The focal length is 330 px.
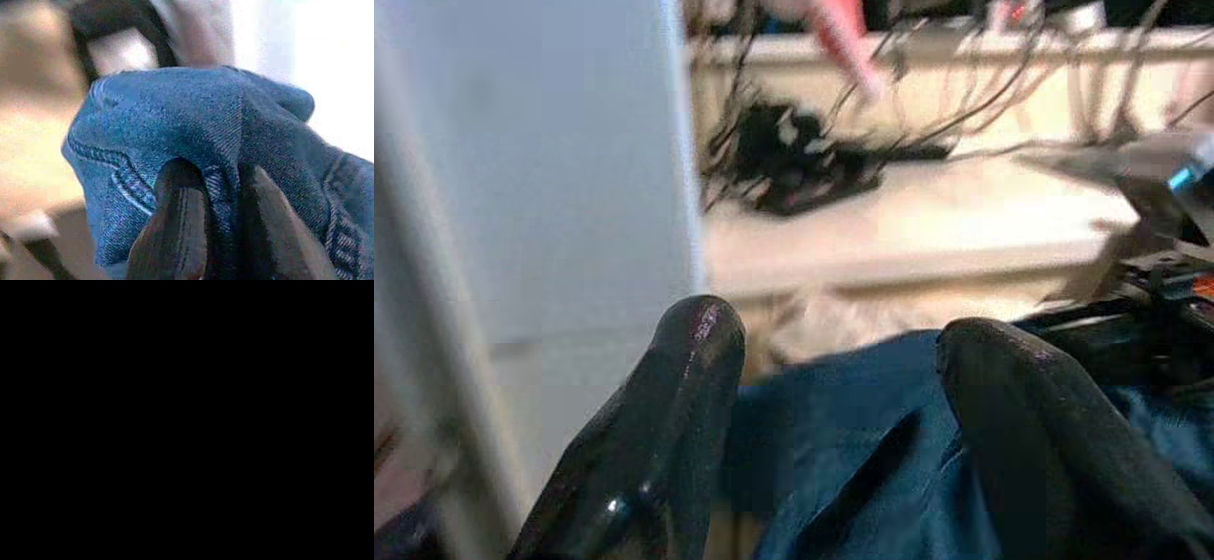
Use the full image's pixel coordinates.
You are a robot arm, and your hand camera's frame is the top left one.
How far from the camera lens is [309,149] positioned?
12.7 cm

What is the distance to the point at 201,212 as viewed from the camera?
0.07 m

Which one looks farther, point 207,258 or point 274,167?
point 274,167

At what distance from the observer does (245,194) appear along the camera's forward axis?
7.9cm

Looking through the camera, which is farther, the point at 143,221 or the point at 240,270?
the point at 143,221

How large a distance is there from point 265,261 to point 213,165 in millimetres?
32

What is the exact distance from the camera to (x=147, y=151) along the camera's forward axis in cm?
10.3

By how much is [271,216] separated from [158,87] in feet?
0.19

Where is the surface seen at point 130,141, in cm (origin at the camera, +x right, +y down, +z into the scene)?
(-1.8, 0.0, 10.6)

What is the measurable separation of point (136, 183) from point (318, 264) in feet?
0.20

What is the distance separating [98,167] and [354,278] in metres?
0.09

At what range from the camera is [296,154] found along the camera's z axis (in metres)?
0.12

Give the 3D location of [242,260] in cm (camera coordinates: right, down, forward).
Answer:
(1.2, 2.6, 7.2)

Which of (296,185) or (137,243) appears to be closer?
(137,243)

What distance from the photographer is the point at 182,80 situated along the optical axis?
4.39 inches

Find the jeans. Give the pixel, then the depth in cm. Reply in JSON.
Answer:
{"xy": [200, 130], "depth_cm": 9.1}

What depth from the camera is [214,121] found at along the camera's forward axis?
0.309 feet

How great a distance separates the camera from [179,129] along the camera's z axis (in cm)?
9.3
